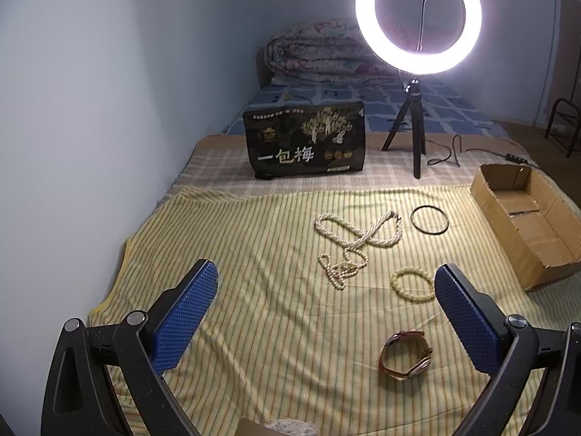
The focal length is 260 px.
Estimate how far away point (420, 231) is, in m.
0.409
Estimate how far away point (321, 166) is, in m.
0.537
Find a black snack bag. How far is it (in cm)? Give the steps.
Pixel: (307, 140)
Edge pixels: (246, 145), (365, 134)
Apparent span = √((365 - 246)² + (145 - 134)²) = 120 px
Real span ≈ 23.7 cm
Distance = focal length × real span / apparent span = 260 × 23.7 / 120 = 51.4 cm
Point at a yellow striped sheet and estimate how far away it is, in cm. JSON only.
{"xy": [246, 261], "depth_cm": 36.5}
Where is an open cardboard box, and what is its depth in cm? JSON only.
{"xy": [531, 218], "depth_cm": 39.7}
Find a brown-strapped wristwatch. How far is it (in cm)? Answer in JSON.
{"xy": [405, 354], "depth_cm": 25.0}
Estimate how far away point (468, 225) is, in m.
0.408
